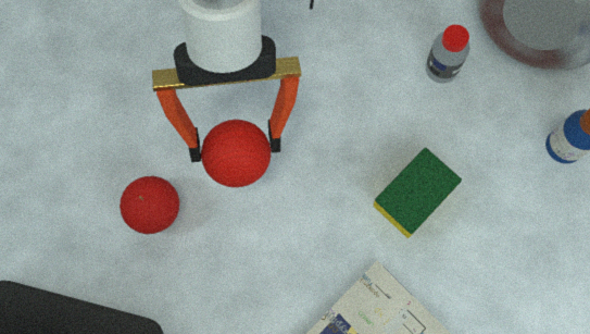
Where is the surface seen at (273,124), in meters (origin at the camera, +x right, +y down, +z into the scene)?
(-0.021, -0.041, 0.577)

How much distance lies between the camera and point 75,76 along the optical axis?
0.789 metres

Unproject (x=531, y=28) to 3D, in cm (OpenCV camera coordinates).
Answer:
(31.4, -18.3, 77.7)

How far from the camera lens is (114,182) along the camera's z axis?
2.457 feet

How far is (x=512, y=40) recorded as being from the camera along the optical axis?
30.29 inches

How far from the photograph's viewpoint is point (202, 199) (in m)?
0.738

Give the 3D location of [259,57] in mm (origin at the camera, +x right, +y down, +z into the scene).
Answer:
(-29, -90, 486)

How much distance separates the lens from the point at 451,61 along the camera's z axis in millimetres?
705

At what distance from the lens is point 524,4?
78.7cm

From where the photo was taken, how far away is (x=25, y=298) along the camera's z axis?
706 mm

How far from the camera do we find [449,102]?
2.487 ft

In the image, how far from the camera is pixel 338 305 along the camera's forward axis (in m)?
0.684
